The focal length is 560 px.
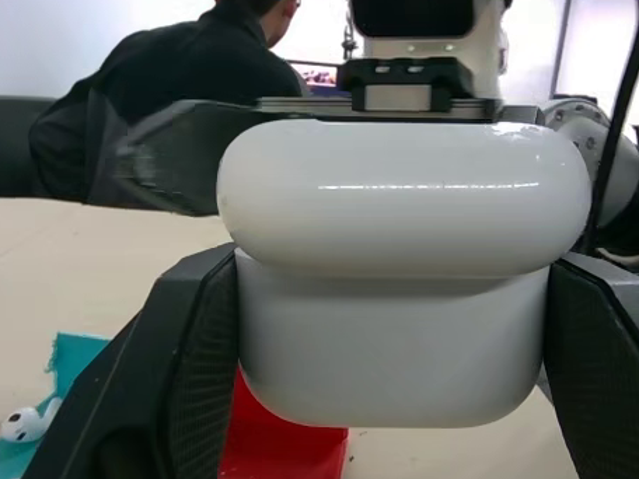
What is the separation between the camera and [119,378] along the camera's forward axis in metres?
0.065

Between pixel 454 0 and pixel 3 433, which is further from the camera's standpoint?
pixel 3 433

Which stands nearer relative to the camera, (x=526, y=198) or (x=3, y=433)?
(x=526, y=198)

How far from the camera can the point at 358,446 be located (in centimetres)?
34.1

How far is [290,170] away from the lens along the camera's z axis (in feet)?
0.256

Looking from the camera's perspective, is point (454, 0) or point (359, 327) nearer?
point (359, 327)

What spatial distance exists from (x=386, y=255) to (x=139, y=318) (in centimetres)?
3.4

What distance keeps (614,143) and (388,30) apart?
4.34 inches

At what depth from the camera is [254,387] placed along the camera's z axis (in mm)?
94

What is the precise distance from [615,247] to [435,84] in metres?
0.171

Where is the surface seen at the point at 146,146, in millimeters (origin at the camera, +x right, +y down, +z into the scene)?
(-36, -19, 117)

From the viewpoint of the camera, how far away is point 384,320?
0.281ft

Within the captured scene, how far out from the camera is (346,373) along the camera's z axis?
0.287ft

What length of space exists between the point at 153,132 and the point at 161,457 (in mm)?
74

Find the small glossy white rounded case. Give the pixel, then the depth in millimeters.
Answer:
[394, 275], 81 millimeters

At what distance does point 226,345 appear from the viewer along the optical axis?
8.7cm

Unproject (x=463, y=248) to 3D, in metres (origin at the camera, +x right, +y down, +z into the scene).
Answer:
(0.020, 0.001, 0.075)

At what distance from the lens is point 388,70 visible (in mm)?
168
